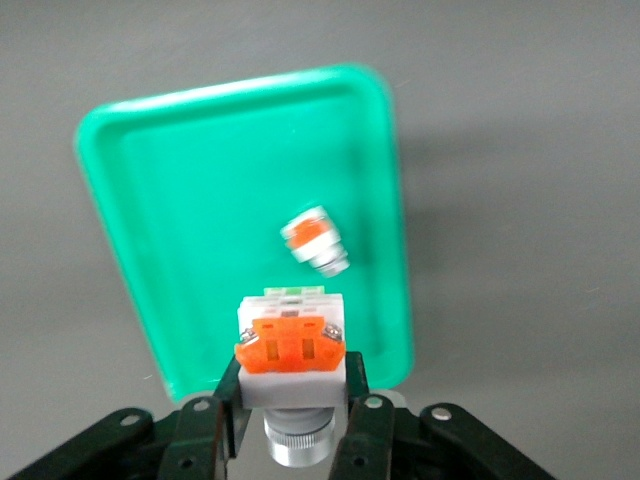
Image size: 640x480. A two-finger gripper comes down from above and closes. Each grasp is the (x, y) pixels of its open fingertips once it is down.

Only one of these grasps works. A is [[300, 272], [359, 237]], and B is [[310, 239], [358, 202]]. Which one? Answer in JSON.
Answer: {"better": "A", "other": "finger_hits_object"}

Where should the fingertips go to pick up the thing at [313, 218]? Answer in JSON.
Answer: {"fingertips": [[293, 256], [344, 225]]}

